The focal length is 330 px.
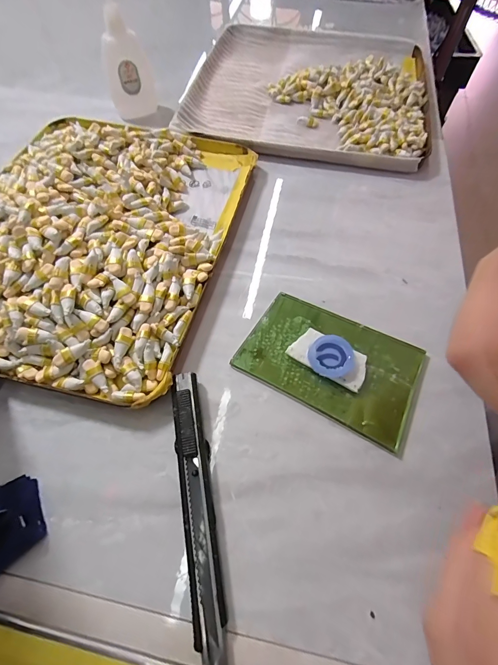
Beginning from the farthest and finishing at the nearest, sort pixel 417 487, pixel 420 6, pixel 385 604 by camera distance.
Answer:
1. pixel 420 6
2. pixel 417 487
3. pixel 385 604

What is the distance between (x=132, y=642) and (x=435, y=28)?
1.947 m

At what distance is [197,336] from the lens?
221 millimetres

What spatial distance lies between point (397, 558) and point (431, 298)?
16.1 cm

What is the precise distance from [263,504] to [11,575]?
0.123m

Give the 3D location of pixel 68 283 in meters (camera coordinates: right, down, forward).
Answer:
(-0.108, -0.029, 0.198)

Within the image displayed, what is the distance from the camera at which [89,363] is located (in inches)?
7.47

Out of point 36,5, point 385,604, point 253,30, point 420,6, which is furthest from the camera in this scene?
point 36,5

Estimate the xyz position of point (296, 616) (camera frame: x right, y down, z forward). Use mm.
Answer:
(21, 128, 149)

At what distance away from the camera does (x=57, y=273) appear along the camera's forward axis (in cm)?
19.5

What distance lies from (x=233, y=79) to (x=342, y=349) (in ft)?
1.137

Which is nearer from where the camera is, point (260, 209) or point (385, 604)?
point (385, 604)

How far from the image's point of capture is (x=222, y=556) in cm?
15.8

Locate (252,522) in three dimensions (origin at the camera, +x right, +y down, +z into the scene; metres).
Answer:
(0.002, 0.096, 0.166)

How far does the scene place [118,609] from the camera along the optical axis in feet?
0.482

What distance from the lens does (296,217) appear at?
0.271m

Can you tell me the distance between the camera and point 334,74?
0.341 metres

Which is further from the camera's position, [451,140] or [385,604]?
[451,140]

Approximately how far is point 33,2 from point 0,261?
0.631 m

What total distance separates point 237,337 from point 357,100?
0.273 metres

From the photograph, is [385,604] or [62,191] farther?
[62,191]

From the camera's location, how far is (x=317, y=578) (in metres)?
0.155

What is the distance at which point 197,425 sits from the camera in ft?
0.594
